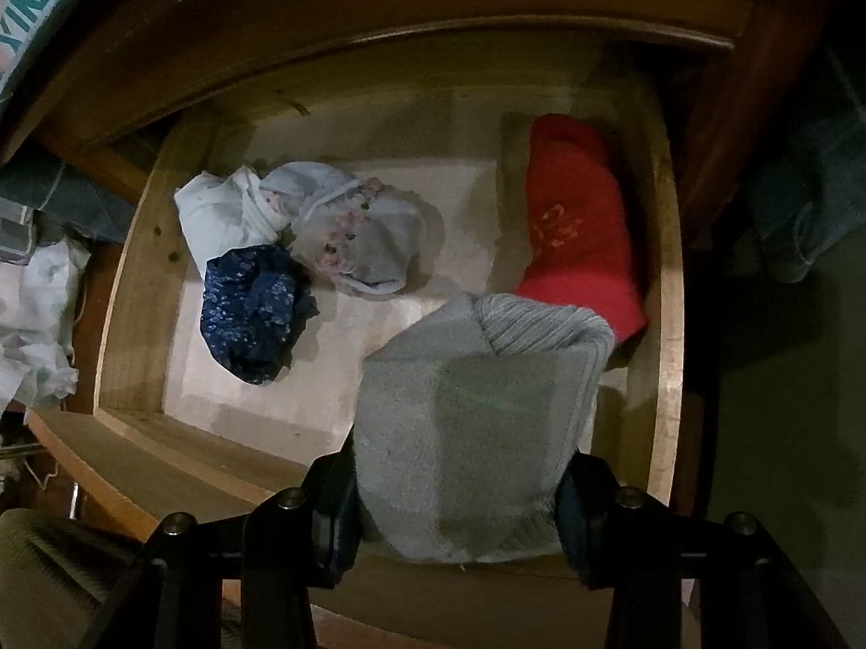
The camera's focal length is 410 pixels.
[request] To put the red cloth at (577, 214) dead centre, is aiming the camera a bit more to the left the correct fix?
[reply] No.
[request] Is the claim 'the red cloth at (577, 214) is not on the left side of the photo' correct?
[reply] Yes.
